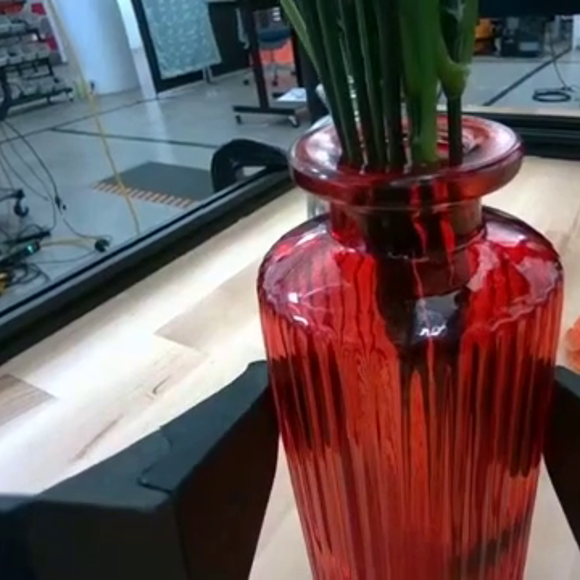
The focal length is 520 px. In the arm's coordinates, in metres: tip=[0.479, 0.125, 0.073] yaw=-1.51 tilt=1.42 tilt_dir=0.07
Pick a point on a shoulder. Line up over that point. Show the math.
Shoulder: at (311, 274)
Spot straight below the gripper: below the image
Gap right in the image ~ -0.016 m
Gap up in the image ~ -0.012 m, after correcting for the viewing angle (in raw pixels, the point is above the landing spot)
Image right, in the arm's axes = (cos(yaw), sin(yaw)) = (cos(-1.51), sin(-1.51)) = (0.061, -0.998)
Image up, in the arm's axes = (-sin(yaw), cos(yaw)) = (0.998, 0.061)
Move = gap right * image right + gap up * image up = -0.016 * (0.061, -0.998) + (-0.012) * (0.998, 0.061) = (-0.013, 0.015) m
Target = tip + move = (0.479, 0.125) + (-0.013, 0.015) = (0.466, 0.140) m
Distance to move = sqrt((-0.013)**2 + 0.015**2) = 0.01985 m
Lined up before the move (within 0.02 m)? 0.01985 < 0.02, so yes
